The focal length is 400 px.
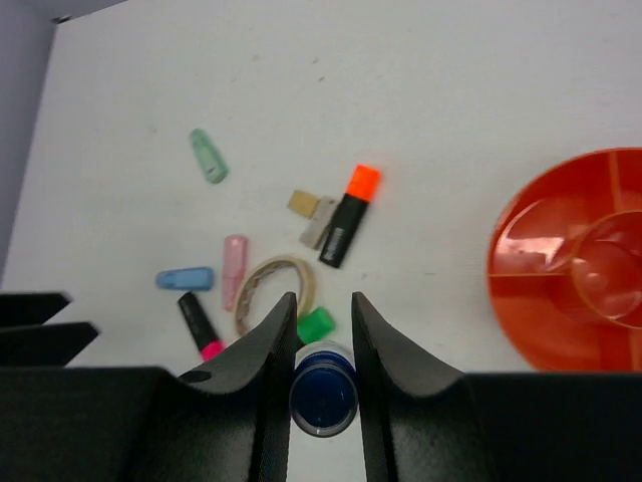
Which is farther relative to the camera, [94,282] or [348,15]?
[94,282]

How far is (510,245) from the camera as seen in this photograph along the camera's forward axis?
302mm

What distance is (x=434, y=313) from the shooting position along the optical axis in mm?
351

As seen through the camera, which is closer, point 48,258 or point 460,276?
point 460,276

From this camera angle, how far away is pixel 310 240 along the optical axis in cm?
40.5

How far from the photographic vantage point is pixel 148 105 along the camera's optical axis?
22.40 inches

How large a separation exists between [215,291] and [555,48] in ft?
1.37

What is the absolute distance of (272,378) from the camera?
83 millimetres

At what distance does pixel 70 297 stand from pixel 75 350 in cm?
35.4

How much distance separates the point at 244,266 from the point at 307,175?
0.404 feet

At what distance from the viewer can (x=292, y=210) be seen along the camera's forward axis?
1.419 ft

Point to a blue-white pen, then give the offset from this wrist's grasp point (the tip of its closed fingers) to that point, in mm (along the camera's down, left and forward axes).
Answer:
[322,398], offset (24, 0, -40)

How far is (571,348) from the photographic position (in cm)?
28.6

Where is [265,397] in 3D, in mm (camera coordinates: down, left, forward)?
(28, 12, 73)

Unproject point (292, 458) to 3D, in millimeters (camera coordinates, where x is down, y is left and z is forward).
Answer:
(206, 36, 382)

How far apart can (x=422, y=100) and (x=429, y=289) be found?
0.615 feet

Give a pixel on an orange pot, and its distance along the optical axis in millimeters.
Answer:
(522, 250), 301 millimeters

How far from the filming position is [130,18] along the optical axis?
2.066 feet

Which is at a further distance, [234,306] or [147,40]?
[147,40]
